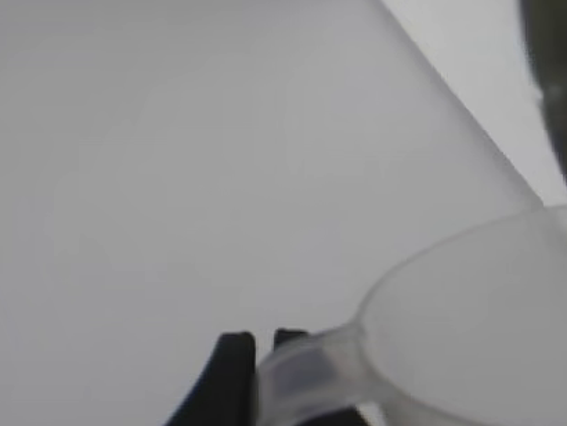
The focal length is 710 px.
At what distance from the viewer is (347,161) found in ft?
1.704

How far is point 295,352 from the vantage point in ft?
0.362

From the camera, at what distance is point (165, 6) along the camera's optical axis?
0.640 m

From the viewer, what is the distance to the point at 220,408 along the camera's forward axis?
0.091 m

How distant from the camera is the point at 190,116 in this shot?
55.2 centimetres

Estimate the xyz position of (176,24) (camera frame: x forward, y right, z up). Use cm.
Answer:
(62.4, -9.4, 16.6)

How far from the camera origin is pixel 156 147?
0.533m

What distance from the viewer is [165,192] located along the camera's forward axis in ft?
1.659

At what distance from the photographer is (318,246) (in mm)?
475

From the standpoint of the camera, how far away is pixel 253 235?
482mm
